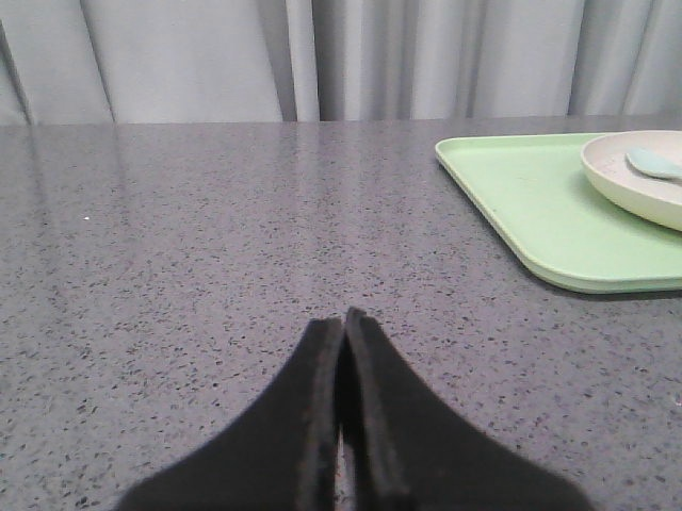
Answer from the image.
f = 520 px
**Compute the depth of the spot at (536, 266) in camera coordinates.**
281 mm

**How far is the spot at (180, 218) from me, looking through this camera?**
370 mm

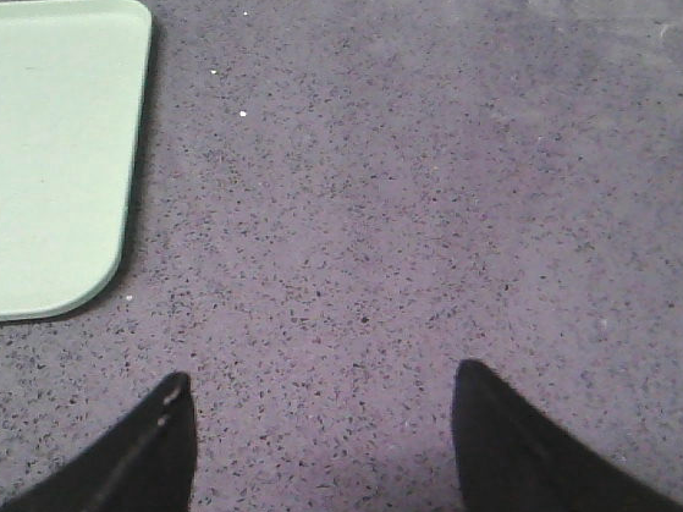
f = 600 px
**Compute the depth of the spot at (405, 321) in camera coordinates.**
291 mm

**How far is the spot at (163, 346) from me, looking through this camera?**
283 mm

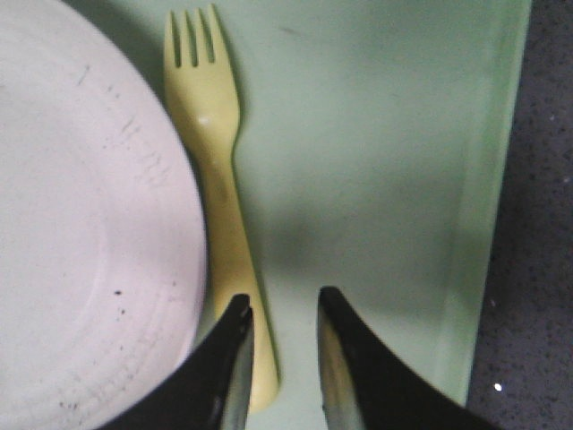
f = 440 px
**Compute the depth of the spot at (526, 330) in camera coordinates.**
180 mm

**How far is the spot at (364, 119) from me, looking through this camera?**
171 mm

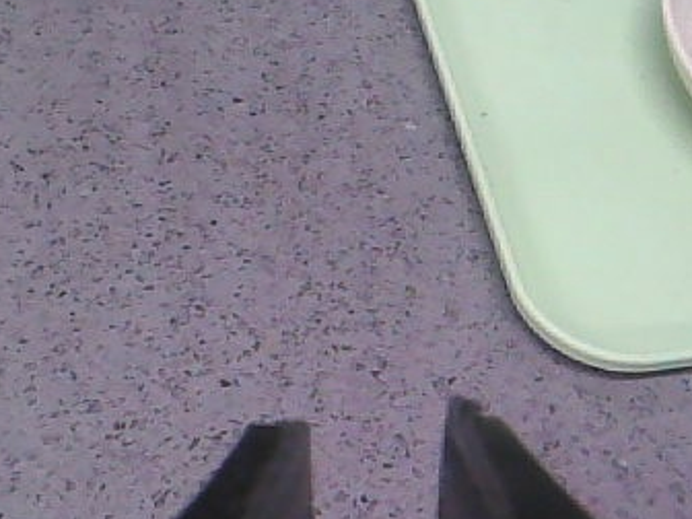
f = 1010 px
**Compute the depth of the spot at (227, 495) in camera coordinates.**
99 mm

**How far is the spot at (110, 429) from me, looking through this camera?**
286 mm

